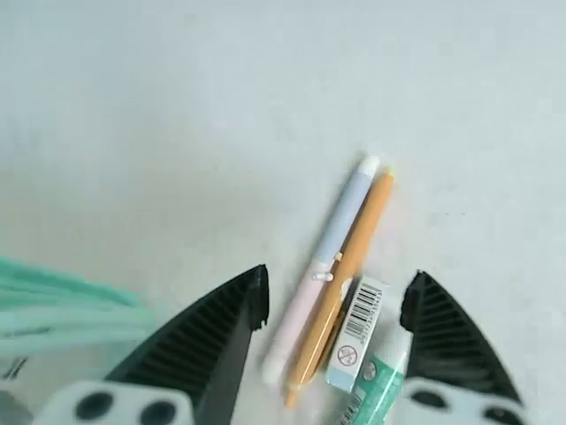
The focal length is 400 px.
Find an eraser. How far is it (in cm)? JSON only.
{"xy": [354, 332], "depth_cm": 21.7}
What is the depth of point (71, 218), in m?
0.27
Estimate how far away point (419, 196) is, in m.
0.24
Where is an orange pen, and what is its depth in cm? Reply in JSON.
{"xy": [354, 257], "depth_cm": 23.0}
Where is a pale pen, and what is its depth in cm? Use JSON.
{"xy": [332, 240], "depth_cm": 23.8}
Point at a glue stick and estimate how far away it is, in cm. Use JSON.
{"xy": [376, 385], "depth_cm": 21.0}
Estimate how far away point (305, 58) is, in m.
0.27
